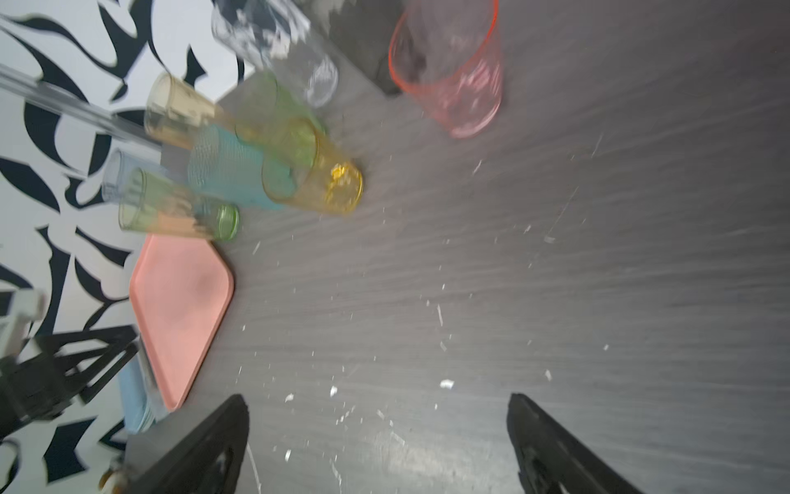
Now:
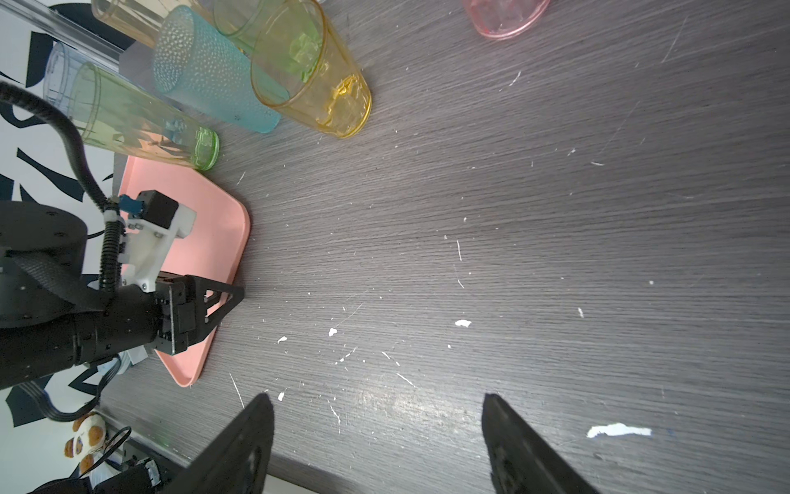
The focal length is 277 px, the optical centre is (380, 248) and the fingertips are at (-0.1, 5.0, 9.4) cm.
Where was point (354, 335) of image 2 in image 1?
[352, 394]
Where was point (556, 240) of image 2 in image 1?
[522, 307]
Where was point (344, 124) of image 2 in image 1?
[340, 203]
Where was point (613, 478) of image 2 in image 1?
out of view
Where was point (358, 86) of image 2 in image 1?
[350, 175]
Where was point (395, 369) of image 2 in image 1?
[389, 429]
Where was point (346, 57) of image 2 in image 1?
[336, 155]
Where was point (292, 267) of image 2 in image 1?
[298, 329]
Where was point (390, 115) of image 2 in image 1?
[378, 195]
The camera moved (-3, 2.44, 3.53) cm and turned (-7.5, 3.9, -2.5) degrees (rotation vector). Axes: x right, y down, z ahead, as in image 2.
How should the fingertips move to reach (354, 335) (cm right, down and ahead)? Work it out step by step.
Same point in image 1: (352, 394)
Lens distortion: small
Without the rotation = (352, 394) rotated by (7.5, -3.9, 2.5) degrees = (330, 350)
Shift in x = 330 - 354 = -24 px
Pixels from centre = 330 - 380 = -50 px
Depth = (focal length * move right - pixels from centre * move ahead) / shift = (277 * (-3) - (-50) * 3.53) / (-24) = (-831 - (-176.5)) / (-24) = -654.5 / (-24) = 27.3 cm
Right of the camera ~ -2.6 cm
Down from the camera ~ 8.0 cm
Offset = (right, down, depth) - fingertips = (-2.6, 8.0, 27.3) - (-0.1, 5.0, 9.4) = (-2.5, 3.0, 17.9) cm
Is that point where the fingertips would close? no
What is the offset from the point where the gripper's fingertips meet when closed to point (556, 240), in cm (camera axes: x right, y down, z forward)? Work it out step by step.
Same point in image 1: (522, 307)
Lens distortion: small
Without the rotation = (522, 307) rotated by (7.5, -3.9, 2.5) degrees = (495, 274)
Shift in x = 495 - 556 = -61 px
Pixels from centre = 495 - 380 = 115 px
Depth = (focal length * move right - pixels from centre * move ahead) / shift = (277 * (-3) - 115 * 3.53) / (-61) = (-831 - 405.95) / (-61) = -1236.95 / (-61) = 20.3 cm
Right of the camera = (x - centre x) * depth / focal length = (556 - 380) * 20.3 / 277 = 12.9 cm
Down from the camera = (y - centre y) * depth / focal length = (240 - 248) * 20.3 / 277 = -0.6 cm
Offset = (right, down, depth) - fingertips = (12.9, -0.6, 20.3) - (-0.1, 5.0, 9.4) = (13.0, -5.6, 10.9) cm
Is that point where the fingertips would close? no
